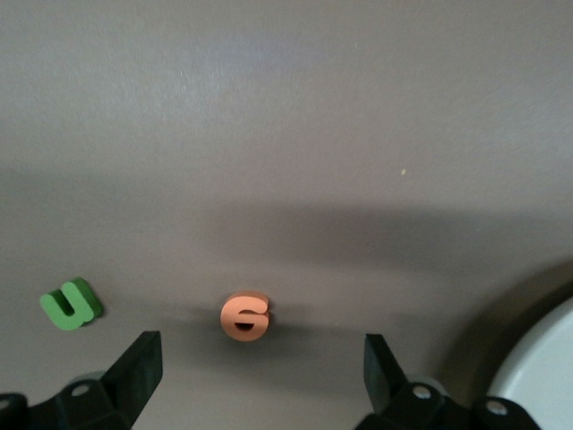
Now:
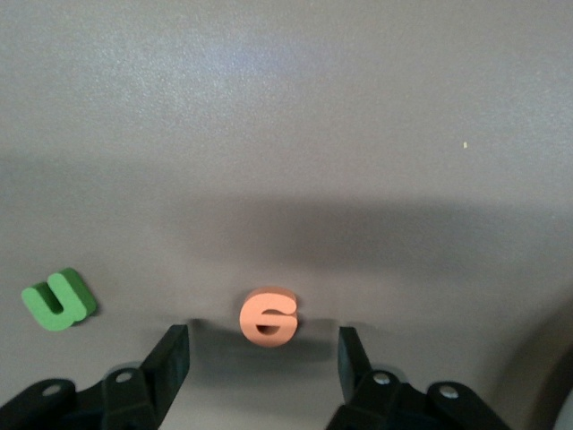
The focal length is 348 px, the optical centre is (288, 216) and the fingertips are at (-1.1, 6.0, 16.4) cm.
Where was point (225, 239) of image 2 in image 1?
[214, 246]
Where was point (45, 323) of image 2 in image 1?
[59, 324]
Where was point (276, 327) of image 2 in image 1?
[250, 325]
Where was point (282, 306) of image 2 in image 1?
[255, 307]
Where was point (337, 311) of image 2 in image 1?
[304, 308]
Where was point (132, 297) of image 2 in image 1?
[131, 301]
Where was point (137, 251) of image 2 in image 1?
[136, 261]
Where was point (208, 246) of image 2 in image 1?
[196, 256]
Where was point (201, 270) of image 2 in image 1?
[190, 276]
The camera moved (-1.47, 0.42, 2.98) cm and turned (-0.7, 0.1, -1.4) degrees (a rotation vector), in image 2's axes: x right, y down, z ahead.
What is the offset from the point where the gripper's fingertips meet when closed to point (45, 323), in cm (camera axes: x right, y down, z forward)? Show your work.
Same point in image 1: (59, 324)
Lens distortion: small
Without the rotation = (59, 324) rotated by (0.7, -0.1, 1.4) degrees = (56, 314)
Disparity in x = 56 − 45 = 11 px
Pixels from centre = 56 − 288 = -232 px
Depth = (focal length × move right − pixels from centre × move ahead) / disparity = (348 × (-1.47) − (-232) × 2.98) / 11 = (-511.56 − (-691.36)) / 11 = 179.8 / 11 = 16.3 cm
Right of the camera ≈ -11.6 cm
Down from the camera ≈ 5.1 cm
From the fingertips = (right, down, depth) − fingertips = (-11.6, 5.1, 16.3) − (-1.1, 6.0, 16.4) = (-10.5, -0.9, -0.1) cm
Between the fingers? no
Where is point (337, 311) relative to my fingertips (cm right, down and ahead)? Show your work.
Same point in image 1: (304, 308)
Lens distortion: small
Without the rotation = (304, 308) rotated by (0.7, -0.1, 1.4) degrees = (301, 304)
Disparity in x = 301 − 337 = -36 px
Pixels from centre = 301 − 288 = 13 px
Depth = (focal length × move right − pixels from centre × move ahead) / disparity = (348 × (-1.47) − 13 × 2.98) / (-36) = (-511.56 − 38.74) / (-36) = -550.3 / (-36) = 15.3 cm
Right of the camera = (x − centre x) × depth / focal length = (337 − 288) × 15.3 / 348 = 2.2 cm
Down from the camera = (y − centre y) × depth / focal length = (311 − 216) × 15.3 / 348 = 4.2 cm
From the fingertips = (right, down, depth) − fingertips = (2.2, 4.2, 15.3) − (-1.1, 6.0, 16.4) = (3.3, -1.8, -1.1) cm
Between the fingers? no
